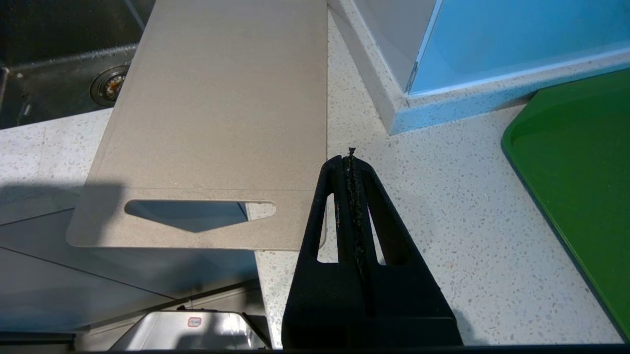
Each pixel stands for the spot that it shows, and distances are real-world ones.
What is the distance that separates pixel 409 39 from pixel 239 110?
199mm

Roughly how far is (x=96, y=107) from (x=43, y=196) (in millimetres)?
402

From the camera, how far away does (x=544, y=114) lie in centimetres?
34.2

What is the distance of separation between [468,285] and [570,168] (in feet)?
0.594

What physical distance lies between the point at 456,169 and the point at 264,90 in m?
0.237

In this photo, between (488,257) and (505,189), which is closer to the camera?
(488,257)

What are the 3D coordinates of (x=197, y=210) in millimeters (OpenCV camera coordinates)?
(-122, 32, 318)

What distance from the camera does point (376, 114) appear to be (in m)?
0.367

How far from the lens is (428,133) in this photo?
1.161 ft

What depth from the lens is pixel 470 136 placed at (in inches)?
13.83

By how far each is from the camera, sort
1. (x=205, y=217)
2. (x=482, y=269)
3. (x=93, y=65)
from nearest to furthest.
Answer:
(x=482, y=269)
(x=205, y=217)
(x=93, y=65)

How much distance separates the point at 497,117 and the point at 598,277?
0.185 meters

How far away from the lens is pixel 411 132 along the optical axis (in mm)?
355

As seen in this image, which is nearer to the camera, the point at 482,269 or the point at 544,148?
the point at 482,269

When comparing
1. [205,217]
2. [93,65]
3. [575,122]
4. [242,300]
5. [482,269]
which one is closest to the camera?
[482,269]

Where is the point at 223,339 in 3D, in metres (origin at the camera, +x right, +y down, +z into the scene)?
(-0.244, 0.419, 0.809)

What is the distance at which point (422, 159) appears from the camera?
0.339 m

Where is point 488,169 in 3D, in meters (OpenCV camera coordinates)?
(0.180, -0.009, 0.331)

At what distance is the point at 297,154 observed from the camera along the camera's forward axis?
34.0 centimetres

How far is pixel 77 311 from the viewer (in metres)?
0.819

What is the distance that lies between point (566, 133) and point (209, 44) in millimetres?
448

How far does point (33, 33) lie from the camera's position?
644mm
